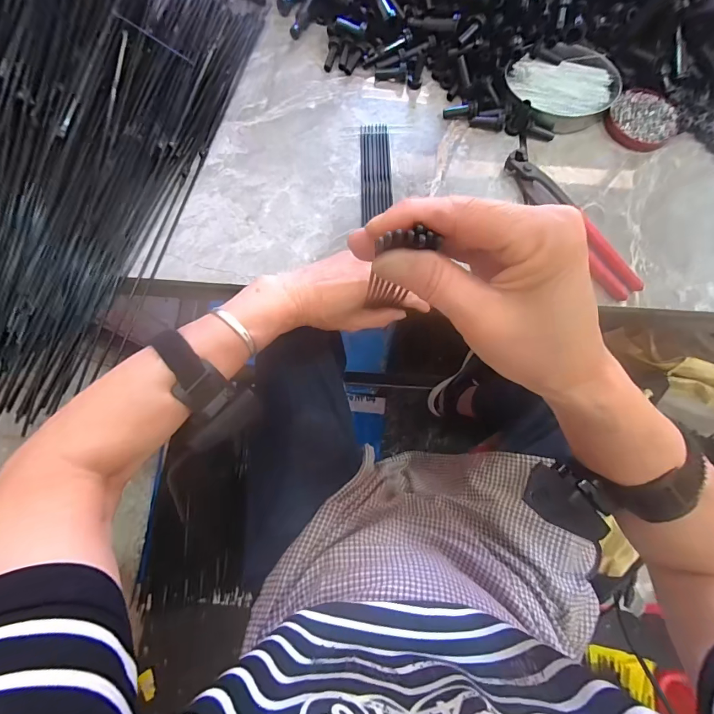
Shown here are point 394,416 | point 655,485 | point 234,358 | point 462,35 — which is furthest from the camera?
point 394,416

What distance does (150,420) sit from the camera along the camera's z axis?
0.27 m

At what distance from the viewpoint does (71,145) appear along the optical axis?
37.0 centimetres

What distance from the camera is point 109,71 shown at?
0.39m

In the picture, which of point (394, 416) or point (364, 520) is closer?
point (364, 520)

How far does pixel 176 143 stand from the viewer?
1.339 ft

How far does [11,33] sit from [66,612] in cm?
51.5

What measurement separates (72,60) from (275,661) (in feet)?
1.85

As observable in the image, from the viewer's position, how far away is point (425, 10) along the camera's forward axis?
45.1 cm

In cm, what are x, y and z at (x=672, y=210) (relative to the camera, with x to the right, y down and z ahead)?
(36.4, -17.0, 42.9)

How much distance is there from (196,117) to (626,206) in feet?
1.64

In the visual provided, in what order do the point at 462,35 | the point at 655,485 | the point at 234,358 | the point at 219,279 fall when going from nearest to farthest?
1. the point at 655,485
2. the point at 234,358
3. the point at 219,279
4. the point at 462,35

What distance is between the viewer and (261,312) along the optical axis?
316 millimetres

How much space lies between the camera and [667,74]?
44.4 cm

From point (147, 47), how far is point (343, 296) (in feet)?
1.17

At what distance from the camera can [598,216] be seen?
422 millimetres

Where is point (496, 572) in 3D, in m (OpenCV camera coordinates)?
(0.163, 0.251, 0.434)

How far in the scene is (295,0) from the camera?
470 mm

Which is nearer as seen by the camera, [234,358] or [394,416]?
[234,358]

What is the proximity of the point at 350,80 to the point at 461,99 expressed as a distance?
0.451 feet

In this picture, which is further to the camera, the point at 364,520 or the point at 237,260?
the point at 364,520

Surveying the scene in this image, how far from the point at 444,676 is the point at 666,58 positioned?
0.67 m

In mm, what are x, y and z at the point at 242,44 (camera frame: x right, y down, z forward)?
(-140, -381, 453)
